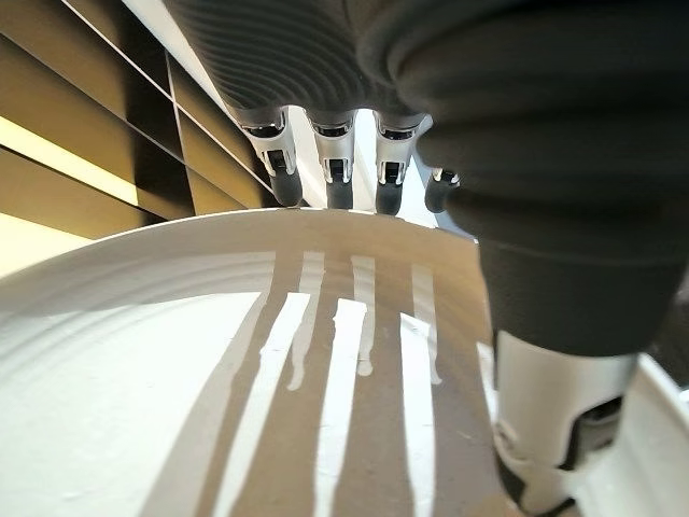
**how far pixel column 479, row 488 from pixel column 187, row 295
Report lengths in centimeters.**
12.8 centimeters

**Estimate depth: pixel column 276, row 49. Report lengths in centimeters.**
7.4 centimeters

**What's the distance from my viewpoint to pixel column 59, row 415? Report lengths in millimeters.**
109 millimeters

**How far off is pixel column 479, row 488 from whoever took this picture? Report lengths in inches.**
3.8 inches

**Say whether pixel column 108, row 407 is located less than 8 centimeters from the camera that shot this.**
nope

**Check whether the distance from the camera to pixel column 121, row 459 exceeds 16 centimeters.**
nope

